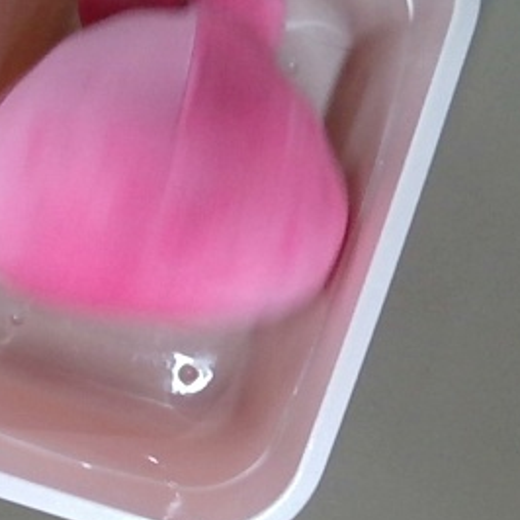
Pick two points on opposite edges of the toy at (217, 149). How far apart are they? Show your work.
Actual size ~ 16.0 cm
Opposite edges: (5, 94), (343, 183)
Size in the image = sqrt((343 - 5)**2 + (183 - 94)**2) = 350 px
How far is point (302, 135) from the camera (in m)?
0.340
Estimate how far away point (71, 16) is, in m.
0.460
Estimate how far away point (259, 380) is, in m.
0.465
